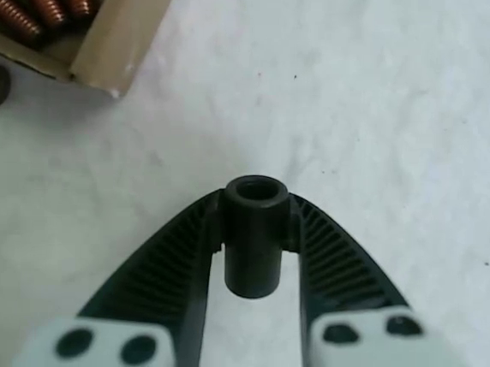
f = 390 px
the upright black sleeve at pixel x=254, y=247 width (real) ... 2 cm.
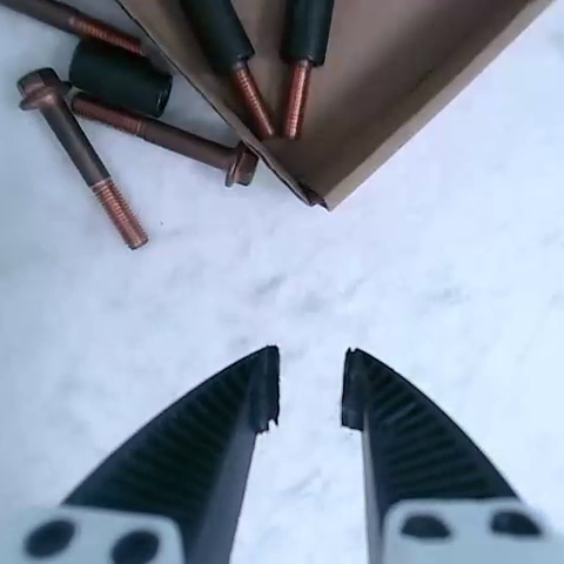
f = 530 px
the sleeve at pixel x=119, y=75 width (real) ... 2 cm.
